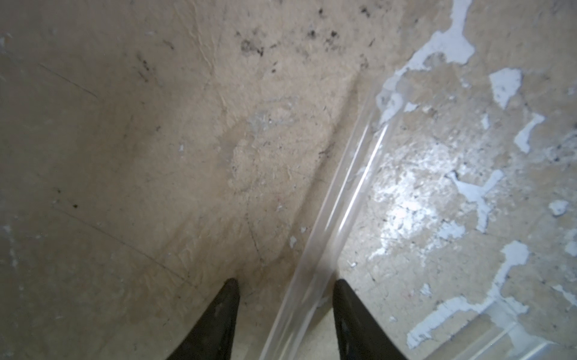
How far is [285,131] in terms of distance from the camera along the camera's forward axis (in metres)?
0.088

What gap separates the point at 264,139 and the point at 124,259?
84 millimetres

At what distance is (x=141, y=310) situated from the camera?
98 mm

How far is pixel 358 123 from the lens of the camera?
0.088m

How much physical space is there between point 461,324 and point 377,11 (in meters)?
0.143

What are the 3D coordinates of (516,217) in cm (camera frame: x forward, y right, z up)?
(9.4, 10.7, -1.7)

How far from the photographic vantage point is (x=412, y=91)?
0.086 meters

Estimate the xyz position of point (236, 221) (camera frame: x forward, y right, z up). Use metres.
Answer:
(0.093, -0.023, -0.019)

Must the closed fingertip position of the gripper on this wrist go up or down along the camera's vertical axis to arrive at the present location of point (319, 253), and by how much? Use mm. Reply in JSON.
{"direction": "up", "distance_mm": 17}

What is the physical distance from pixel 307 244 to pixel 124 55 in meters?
0.109

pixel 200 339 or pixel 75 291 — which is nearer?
pixel 200 339

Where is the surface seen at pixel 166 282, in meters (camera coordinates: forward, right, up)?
(0.097, -0.058, -0.047)

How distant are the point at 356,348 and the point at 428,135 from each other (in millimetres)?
83

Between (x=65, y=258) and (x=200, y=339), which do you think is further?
(x=65, y=258)

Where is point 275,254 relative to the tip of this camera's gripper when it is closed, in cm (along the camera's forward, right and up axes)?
(0.0, -0.6, 1.6)

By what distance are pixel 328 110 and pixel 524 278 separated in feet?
0.401

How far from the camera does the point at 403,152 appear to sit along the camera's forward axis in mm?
90

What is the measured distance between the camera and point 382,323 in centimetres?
10.0

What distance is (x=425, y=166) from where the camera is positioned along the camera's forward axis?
0.090 m

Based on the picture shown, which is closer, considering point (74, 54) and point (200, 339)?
point (200, 339)

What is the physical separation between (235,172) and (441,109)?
9.3cm

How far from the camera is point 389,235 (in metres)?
0.094

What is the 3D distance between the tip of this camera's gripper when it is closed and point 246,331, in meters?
0.030

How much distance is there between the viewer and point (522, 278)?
0.322 feet

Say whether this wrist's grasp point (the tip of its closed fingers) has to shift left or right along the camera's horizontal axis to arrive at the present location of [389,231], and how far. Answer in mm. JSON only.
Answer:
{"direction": "right", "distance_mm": 48}
